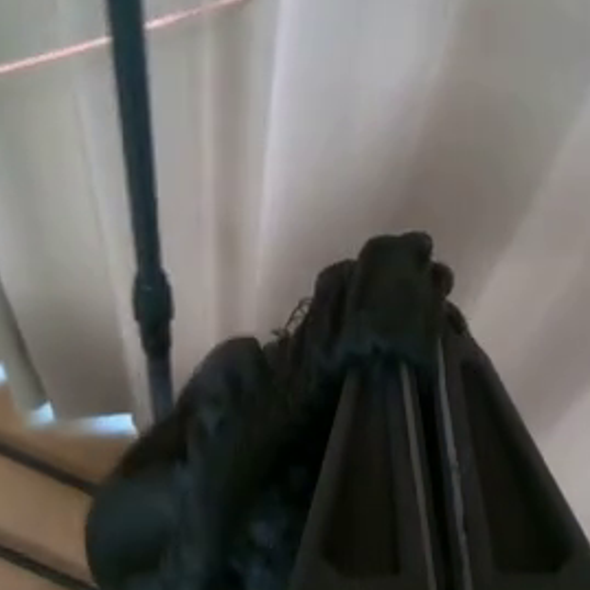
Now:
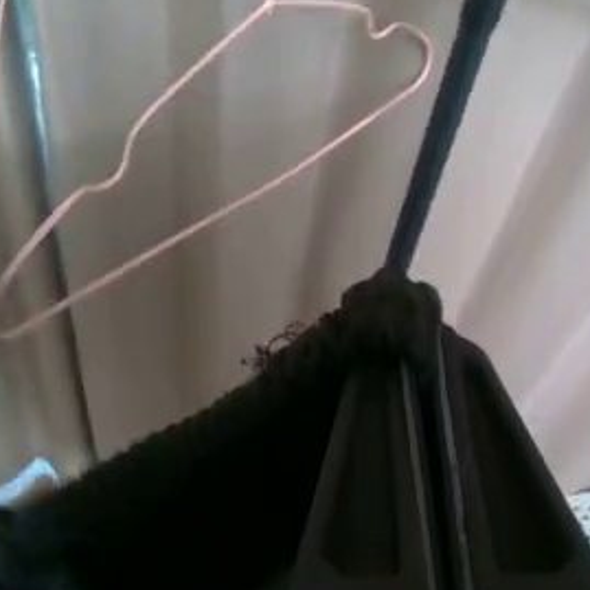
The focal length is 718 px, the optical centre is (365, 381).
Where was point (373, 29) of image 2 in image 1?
out of view
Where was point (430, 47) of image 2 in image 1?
out of view
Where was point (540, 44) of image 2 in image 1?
out of view
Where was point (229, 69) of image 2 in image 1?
out of view
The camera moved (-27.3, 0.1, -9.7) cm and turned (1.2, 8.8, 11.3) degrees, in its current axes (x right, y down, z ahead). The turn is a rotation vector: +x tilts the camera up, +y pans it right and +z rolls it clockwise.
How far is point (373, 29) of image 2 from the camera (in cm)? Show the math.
In image 1: out of view, so can't triangulate
Depth by eye ≈ 62.3 cm
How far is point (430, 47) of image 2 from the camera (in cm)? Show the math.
In image 1: out of view, so can't triangulate
Depth by eye ≈ 60.1 cm
